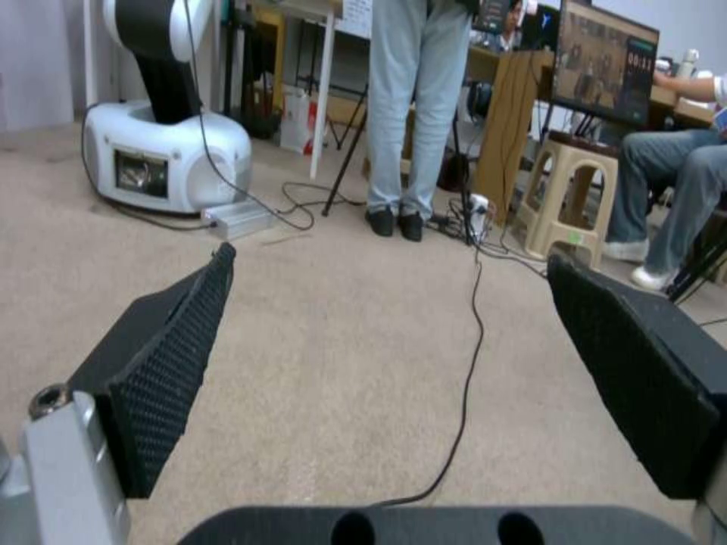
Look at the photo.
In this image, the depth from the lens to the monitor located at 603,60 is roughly 1.69m.
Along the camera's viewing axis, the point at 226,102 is 2.82m out.
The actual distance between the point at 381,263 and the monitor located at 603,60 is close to 1.30m.
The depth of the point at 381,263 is 1.36m.
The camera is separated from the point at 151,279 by 0.96m.
